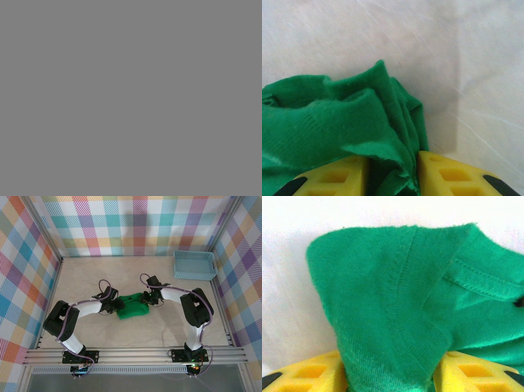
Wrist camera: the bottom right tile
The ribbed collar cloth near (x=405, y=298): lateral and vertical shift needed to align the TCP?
right by 0.3 inches and up by 1.4 inches
